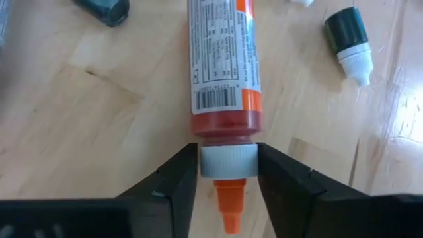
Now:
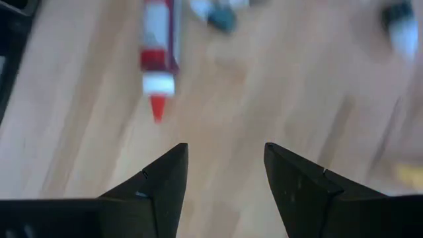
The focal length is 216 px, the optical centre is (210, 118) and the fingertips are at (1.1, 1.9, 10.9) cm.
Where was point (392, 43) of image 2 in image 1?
[344, 71]
